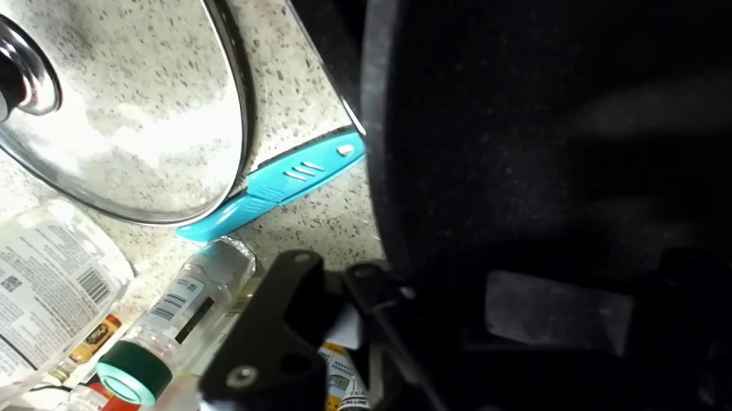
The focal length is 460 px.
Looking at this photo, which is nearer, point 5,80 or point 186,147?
point 5,80

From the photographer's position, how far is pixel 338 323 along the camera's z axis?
12.7cm

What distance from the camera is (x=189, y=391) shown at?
0.285 m

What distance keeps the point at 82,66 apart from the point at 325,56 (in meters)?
0.208

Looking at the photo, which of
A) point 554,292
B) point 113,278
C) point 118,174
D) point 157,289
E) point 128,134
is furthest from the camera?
point 157,289

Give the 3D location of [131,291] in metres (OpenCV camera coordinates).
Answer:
(-0.228, 0.084, 0.457)

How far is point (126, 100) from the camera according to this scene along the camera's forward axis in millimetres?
292

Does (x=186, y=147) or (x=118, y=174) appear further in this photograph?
(x=118, y=174)

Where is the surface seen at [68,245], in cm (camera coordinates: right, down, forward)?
(-23.9, 3.2, 38.0)

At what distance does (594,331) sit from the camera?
0.120m

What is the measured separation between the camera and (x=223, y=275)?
0.322 metres

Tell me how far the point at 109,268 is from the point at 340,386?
242mm

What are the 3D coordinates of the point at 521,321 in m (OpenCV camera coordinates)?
(0.045, 0.033, 0.131)

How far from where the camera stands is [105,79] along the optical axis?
0.287 metres

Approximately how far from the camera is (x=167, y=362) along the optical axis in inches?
10.95

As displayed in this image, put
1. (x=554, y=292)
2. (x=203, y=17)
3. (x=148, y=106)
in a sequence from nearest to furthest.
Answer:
(x=554, y=292), (x=203, y=17), (x=148, y=106)

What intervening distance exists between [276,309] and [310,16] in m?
0.097

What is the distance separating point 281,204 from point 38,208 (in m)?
0.236

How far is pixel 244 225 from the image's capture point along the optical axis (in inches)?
12.88

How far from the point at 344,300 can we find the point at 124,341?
209 mm

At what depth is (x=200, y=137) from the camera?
28.8cm

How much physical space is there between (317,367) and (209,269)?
250mm

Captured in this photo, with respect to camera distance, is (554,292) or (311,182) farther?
(311,182)
